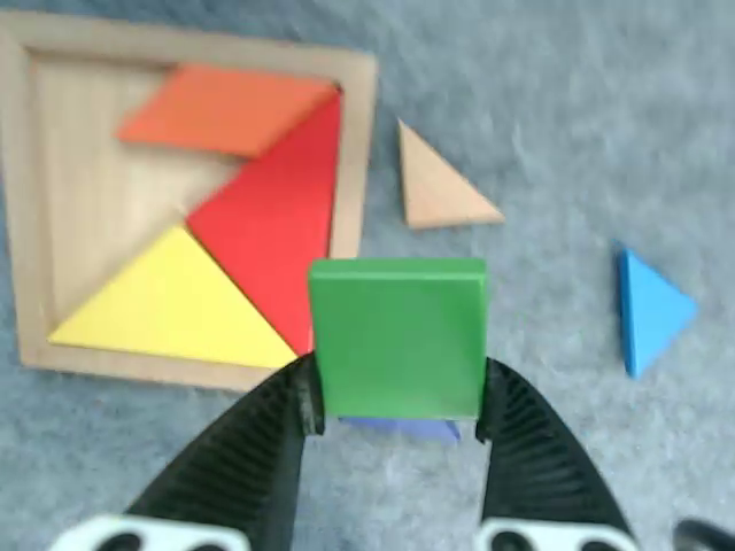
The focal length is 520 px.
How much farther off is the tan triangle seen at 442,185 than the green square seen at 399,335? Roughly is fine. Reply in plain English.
Approximately 7 cm.
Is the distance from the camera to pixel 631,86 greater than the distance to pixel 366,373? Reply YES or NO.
YES.
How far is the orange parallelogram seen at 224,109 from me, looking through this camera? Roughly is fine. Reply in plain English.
Looks like 17 cm.
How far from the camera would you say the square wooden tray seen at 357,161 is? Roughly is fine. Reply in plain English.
Roughly 17 cm.
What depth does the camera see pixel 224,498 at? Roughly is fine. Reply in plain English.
Looks like 8 cm.
